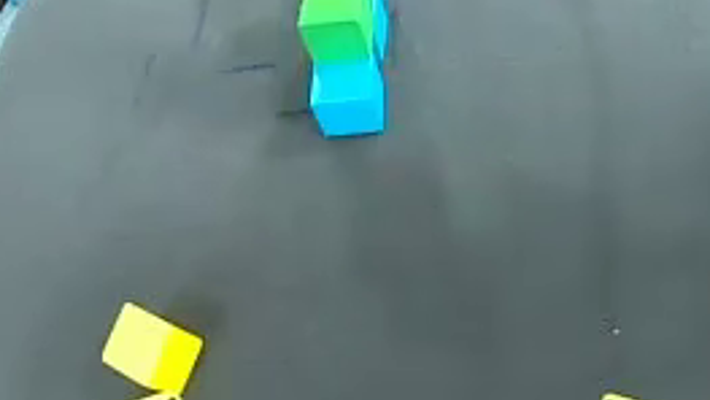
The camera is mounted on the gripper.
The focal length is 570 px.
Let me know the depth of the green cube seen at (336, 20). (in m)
Approximately 0.250 m.
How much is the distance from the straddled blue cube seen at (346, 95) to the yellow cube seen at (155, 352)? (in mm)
Approximately 147 mm.
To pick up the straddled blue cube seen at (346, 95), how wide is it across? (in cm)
Approximately 3.5 cm.
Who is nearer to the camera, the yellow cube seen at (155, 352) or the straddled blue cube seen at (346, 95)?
The yellow cube.
